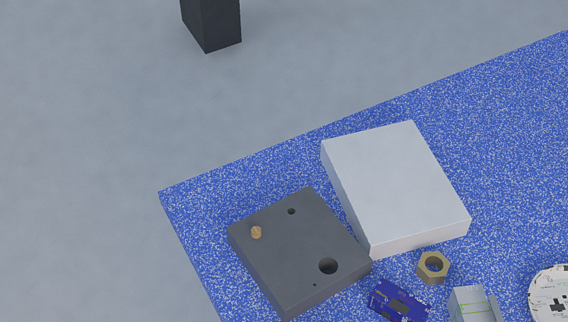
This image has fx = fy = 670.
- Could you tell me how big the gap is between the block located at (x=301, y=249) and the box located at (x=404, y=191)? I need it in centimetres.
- around 0.7 centimeters
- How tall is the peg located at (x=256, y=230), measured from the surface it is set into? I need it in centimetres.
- around 1.0 centimeters
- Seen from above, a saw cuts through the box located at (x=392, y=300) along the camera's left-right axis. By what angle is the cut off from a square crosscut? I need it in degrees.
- around 55°
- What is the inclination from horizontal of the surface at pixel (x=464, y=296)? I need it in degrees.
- around 0°
